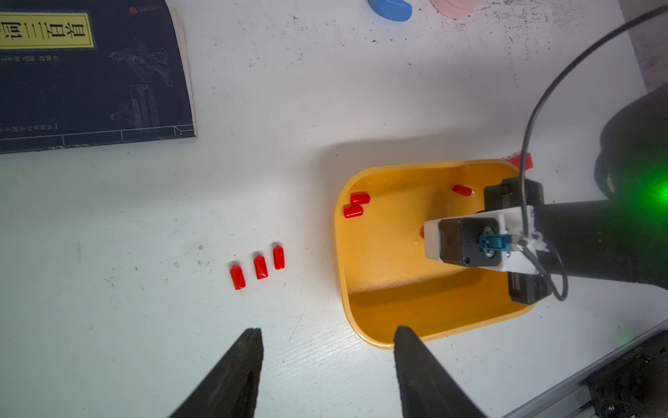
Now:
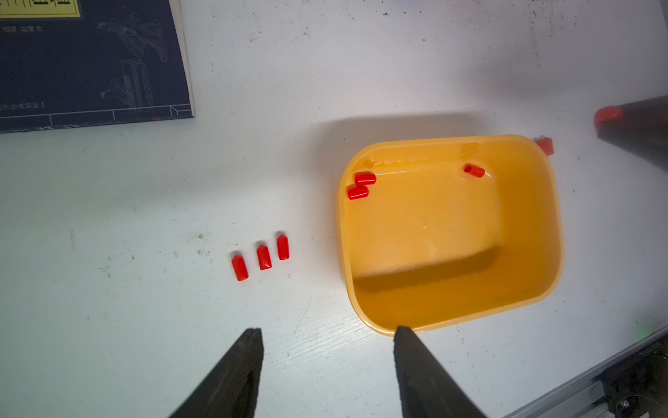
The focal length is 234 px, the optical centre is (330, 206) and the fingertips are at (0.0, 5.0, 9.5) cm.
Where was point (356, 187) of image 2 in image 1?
[351, 206]
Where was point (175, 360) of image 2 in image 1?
[174, 367]
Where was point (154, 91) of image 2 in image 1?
[160, 113]
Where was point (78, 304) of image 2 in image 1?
[81, 313]
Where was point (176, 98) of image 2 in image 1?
[180, 119]
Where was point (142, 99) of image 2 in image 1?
[149, 120]
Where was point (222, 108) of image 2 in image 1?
[222, 128]
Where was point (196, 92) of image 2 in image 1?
[198, 113]
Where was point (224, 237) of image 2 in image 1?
[222, 248]
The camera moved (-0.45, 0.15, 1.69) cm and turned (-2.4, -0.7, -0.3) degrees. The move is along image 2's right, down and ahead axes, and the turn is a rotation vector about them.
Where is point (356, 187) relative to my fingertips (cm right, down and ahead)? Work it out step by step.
In image 1: (351, 206)
Lens distortion: small
Corrected for the turn = (351, 206) rotated by (2.4, 0.7, 0.3) degrees = (354, 196)
Parallax in y = 196 - 187 = 9 px, too small to triangulate
Depth ~ 27.1 cm
Right of the camera ~ 3.0 cm
Down from the camera ~ -2.0 cm
Offset = (right, down, depth) - fingertips = (3.0, -2.0, 27.1) - (0.0, 5.0, 9.5) = (3.0, -7.0, 17.6) cm
Would the fingertips close on that exact spot? no
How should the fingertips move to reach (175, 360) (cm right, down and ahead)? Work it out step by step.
In image 1: (174, 367)
Lens distortion: small
Corrected for the turn = (174, 367) rotated by (2.4, 0.7, 0.3) degrees = (181, 351)
Parallax in y = 351 - 360 = -9 px, too small to triangulate
Depth ~ 22.6 cm
Right of the camera ~ -15.0 cm
Down from the camera ~ 13.9 cm
Offset = (right, down, depth) - fingertips = (-15.0, 13.9, 22.6) - (0.0, 5.0, 9.5) = (-15.0, 8.9, 13.1) cm
Would the fingertips close on that exact spot? no
